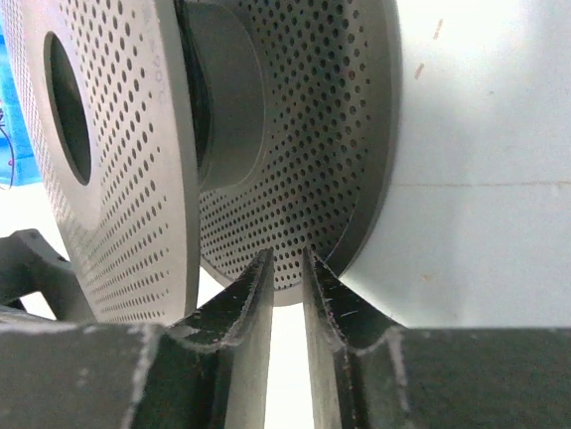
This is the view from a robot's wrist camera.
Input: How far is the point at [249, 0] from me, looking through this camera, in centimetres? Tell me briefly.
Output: The camera is separated from the point at [249, 0] by 14.5 centimetres.
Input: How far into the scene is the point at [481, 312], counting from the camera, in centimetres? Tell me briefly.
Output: Seen from the camera, the point at [481, 312] lies at a depth of 10.6 centimetres.
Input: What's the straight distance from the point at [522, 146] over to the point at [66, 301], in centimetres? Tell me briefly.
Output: From the point at [522, 146] to the point at [66, 301] it is 31.6 centimetres.
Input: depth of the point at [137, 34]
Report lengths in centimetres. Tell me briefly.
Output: The point at [137, 34] lies at roughly 7.9 centimetres from the camera.
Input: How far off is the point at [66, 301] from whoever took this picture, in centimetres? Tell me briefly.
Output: Measured from the camera, the point at [66, 301] is 29.7 centimetres away.
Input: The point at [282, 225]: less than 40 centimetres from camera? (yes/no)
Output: yes
